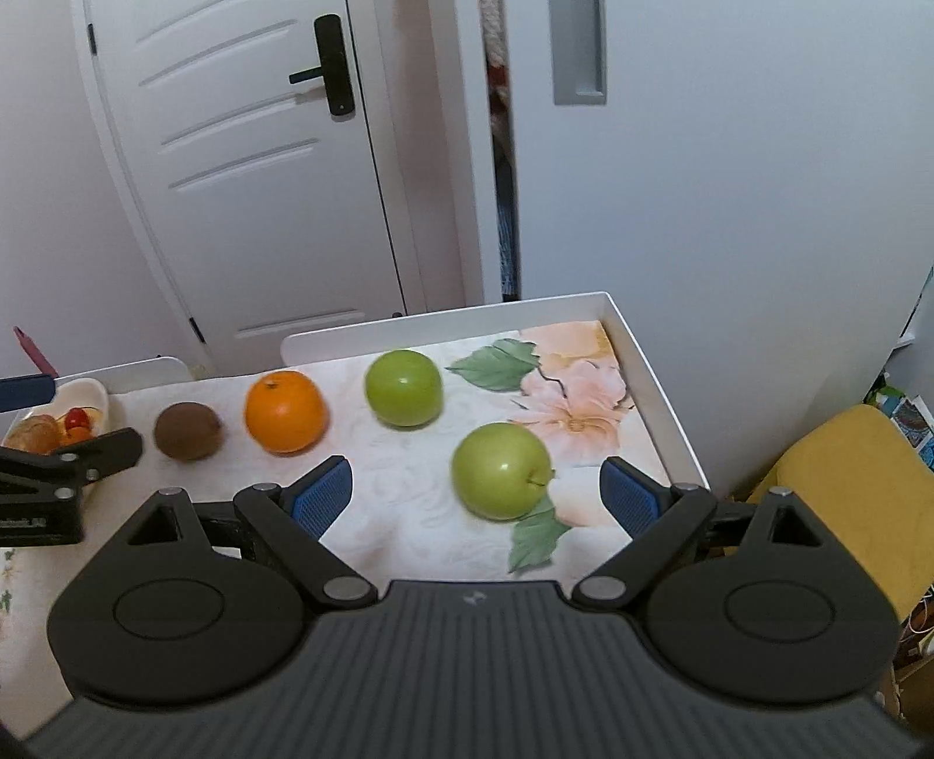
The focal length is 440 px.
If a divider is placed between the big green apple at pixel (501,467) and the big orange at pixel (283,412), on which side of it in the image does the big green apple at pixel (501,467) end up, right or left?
right

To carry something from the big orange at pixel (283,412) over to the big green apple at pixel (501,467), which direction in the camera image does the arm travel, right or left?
right

